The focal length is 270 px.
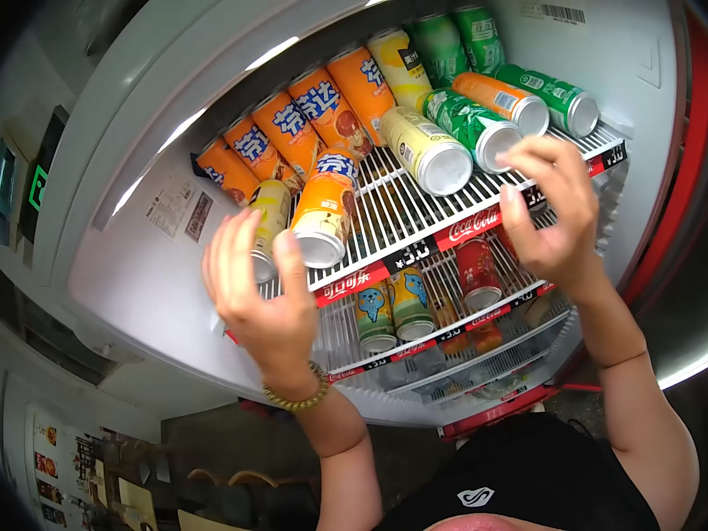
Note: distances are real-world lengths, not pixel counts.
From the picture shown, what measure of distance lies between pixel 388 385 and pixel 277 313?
0.465 meters

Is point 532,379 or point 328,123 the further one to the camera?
point 532,379

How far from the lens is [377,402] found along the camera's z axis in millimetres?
584

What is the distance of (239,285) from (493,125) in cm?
24.5

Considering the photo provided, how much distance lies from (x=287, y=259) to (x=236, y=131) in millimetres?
231

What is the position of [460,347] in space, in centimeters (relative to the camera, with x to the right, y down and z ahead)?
(24.3, 18.8, 57.3)

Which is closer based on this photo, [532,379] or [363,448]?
[363,448]

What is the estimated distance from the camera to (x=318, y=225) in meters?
0.233

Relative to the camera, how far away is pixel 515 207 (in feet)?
0.566

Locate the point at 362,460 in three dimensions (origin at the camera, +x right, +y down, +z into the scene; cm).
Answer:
(0.8, 26.6, 30.3)

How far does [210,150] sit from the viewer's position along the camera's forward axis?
31.8cm

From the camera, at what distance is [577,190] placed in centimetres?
13.8

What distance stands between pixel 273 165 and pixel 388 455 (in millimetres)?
1785

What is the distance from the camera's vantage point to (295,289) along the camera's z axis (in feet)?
0.665

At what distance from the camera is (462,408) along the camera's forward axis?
3.382ft

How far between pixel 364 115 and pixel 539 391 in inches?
50.47

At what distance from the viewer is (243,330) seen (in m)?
0.195

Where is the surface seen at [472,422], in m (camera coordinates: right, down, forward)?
(0.514, 0.694, 0.969)

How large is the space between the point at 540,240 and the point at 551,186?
0.047 m

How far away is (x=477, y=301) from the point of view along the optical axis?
36.3 cm
